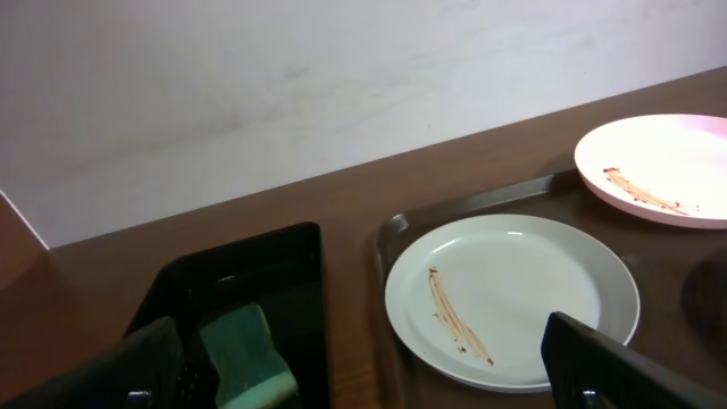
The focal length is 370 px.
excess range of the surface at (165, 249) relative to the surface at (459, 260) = 0.19m.
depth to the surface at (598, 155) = 0.41m.
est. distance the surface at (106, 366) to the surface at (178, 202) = 0.63m.
